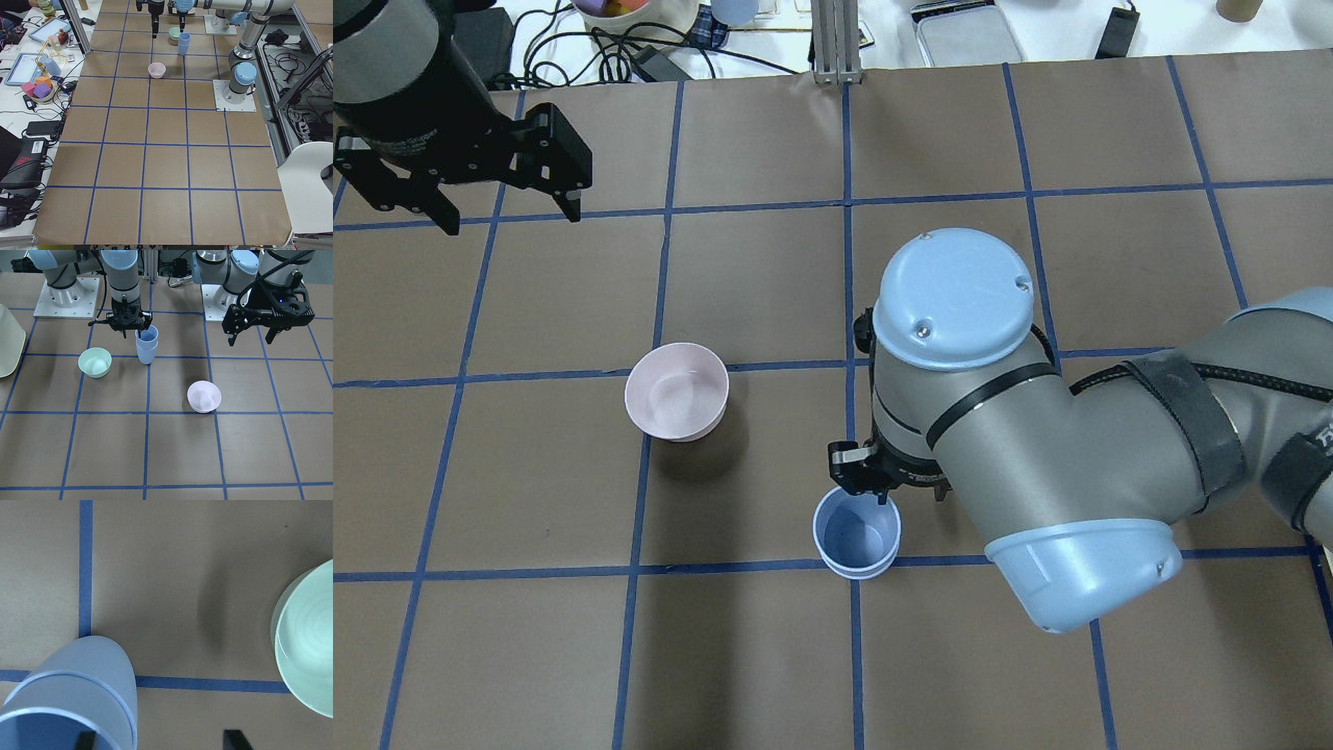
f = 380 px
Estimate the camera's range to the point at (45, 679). About 7.5 inches
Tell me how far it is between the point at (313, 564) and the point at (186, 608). About 4.1 inches
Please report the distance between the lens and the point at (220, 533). About 11.7 inches
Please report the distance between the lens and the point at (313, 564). About 12.1 inches
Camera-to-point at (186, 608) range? About 12.0 inches
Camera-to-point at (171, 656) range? About 12.3 inches
